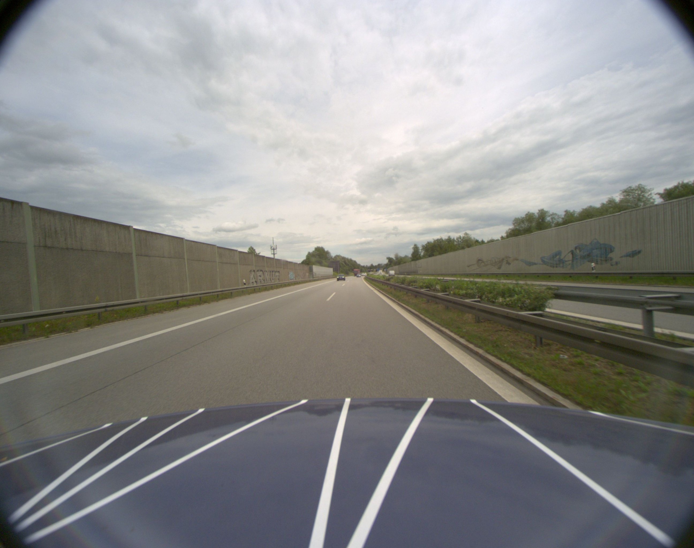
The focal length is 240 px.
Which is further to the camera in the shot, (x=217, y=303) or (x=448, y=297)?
(x=217, y=303)

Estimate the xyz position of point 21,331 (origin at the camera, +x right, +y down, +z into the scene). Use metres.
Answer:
(-9.20, 1.54, 6.87)

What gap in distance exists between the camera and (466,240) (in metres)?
78.5

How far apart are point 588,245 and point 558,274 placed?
113 inches

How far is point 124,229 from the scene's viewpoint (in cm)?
1190

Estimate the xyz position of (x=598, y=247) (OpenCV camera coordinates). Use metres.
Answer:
(18.15, -2.15, 17.68)

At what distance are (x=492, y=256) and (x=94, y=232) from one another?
36864mm

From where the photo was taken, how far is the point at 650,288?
12.4m

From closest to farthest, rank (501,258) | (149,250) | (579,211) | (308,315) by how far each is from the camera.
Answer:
(308,315) < (149,250) < (501,258) < (579,211)

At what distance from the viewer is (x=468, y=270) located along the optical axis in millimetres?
39774

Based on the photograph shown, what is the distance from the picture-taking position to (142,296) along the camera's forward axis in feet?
41.5

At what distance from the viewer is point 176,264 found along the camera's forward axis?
1542cm

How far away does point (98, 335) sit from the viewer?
7.41 metres

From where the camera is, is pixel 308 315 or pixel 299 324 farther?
pixel 308 315

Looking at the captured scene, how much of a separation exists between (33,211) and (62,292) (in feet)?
9.60

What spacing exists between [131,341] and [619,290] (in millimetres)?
20016

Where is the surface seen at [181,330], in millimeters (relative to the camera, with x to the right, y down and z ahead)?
(-5375, 1716, 7850)

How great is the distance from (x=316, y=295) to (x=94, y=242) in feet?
41.4

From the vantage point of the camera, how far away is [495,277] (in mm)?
28169

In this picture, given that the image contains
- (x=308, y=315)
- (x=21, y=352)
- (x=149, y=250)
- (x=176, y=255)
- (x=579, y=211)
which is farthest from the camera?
(x=579, y=211)

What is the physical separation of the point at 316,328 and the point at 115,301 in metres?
10.4

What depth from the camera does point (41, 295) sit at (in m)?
8.50

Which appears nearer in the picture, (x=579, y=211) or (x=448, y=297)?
(x=448, y=297)
